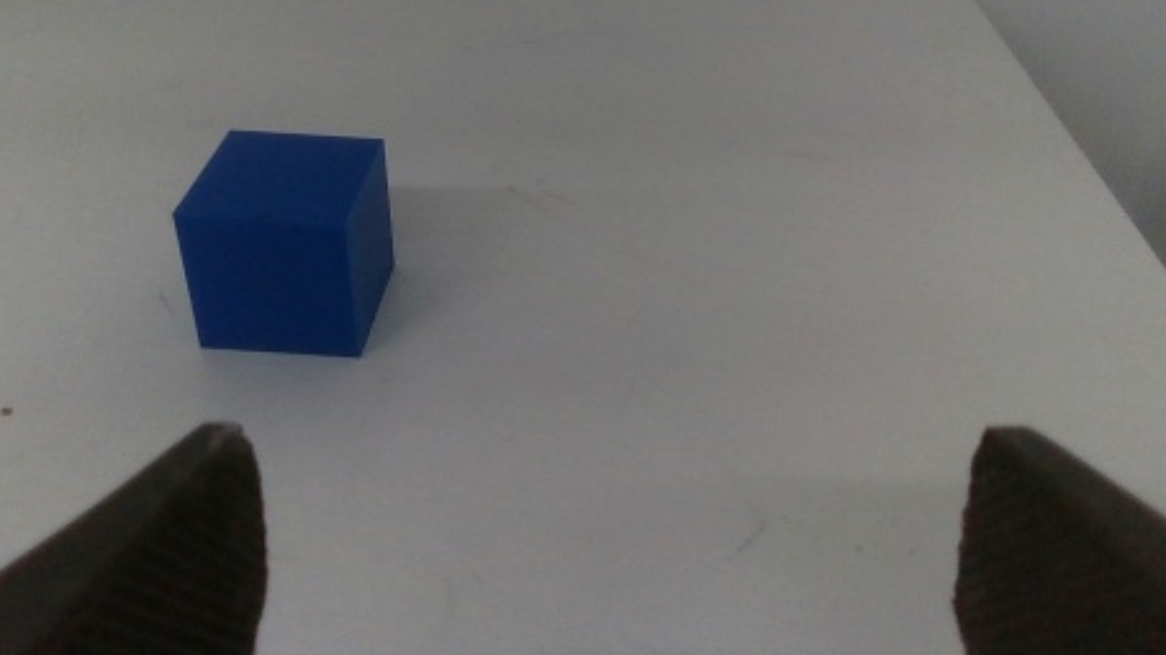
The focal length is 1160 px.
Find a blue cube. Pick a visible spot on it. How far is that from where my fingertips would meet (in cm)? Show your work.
Where the fingertips would meet: at (611, 511), depth ≈ 11.9 cm
Blue cube: at (286, 206), depth ≈ 34.0 cm
Ahead = object depth − fingertip depth = 34.0 − 11.9 = 22.1 cm
Right of the fingertips ≈ -8.2 cm
Down from the fingertips ≈ -3.0 cm
Total distance = √(ahead² + right² + down²) = √(22.1² + (-8.2)² + (-3.0)²) = 23.8 cm
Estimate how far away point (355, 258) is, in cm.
34.7
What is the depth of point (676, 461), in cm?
32.5
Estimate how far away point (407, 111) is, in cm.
50.2
